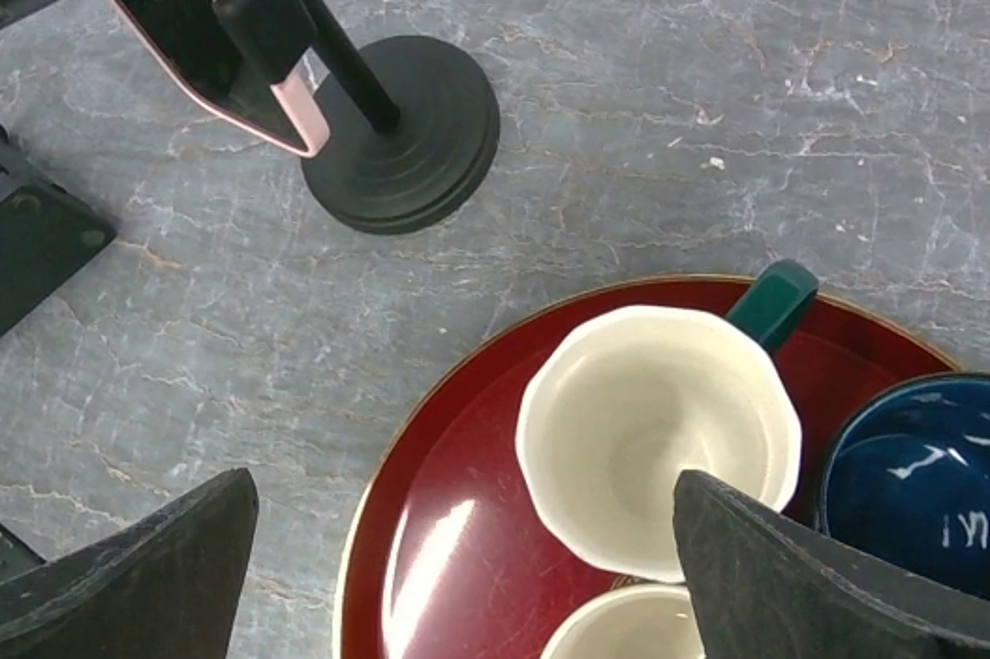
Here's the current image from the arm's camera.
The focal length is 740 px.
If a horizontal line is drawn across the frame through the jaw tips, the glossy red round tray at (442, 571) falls below it.
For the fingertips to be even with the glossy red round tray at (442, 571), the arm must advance 2.9 in.
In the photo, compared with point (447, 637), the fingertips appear higher.
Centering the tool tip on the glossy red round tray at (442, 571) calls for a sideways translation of 0.5 in left.
